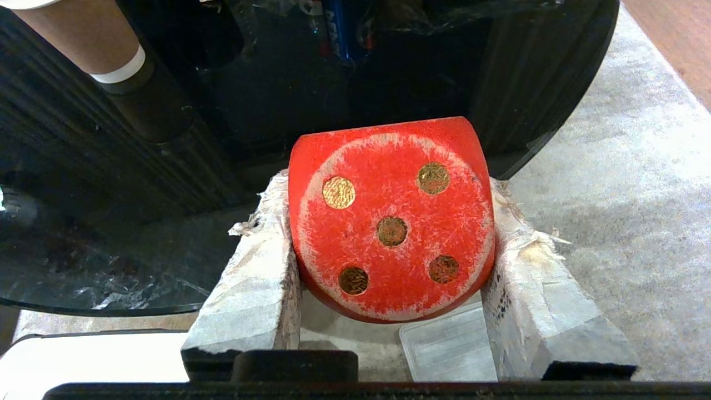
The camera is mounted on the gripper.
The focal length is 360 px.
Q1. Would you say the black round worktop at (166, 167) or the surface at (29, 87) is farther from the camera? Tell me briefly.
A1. The surface at (29, 87).

